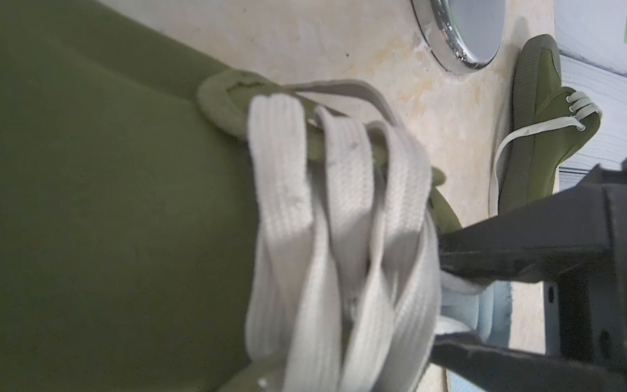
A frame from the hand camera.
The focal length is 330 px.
farther from lens, the point at (508, 87) or the point at (378, 231): point at (508, 87)
which farther the point at (410, 319) or the point at (496, 157): point at (496, 157)
sensor-to-point at (394, 304) distance (millimetres): 81
camera range to the point at (518, 23) (millimetres): 398
depth at the point at (388, 354) (millimetres): 79
range the point at (496, 157) to the point at (388, 354) (millimetres): 332
